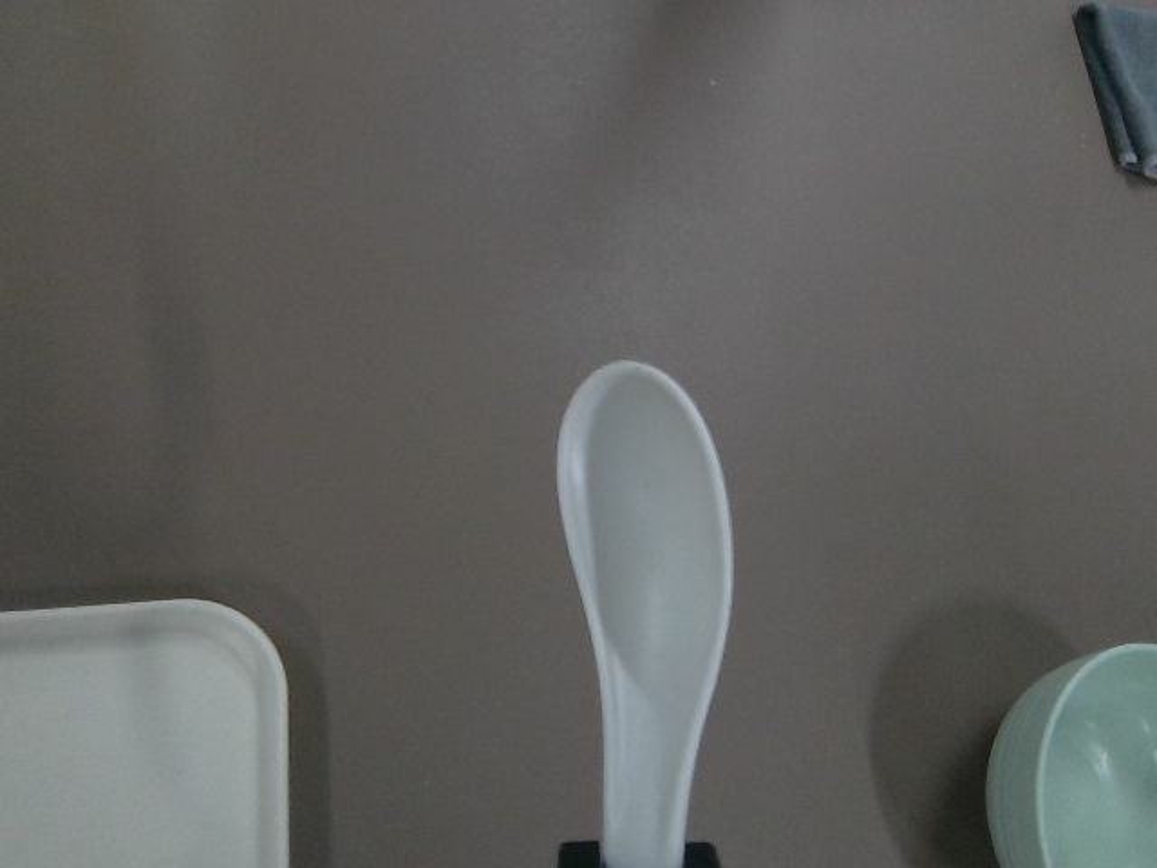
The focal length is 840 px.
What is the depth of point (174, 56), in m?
0.34
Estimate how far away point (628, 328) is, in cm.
37.5
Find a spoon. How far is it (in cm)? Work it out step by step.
Position in the image: (640, 478)
Opposite edges: (588, 622), (728, 605)
Span in the image = √((728 - 588)² + (622 - 605)²) = 141 px
Real span ≈ 3.3 cm
Distance = focal length · real span / span in the image = 840 · 3.3 / 141 = 19.7 cm
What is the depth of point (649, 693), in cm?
18.6
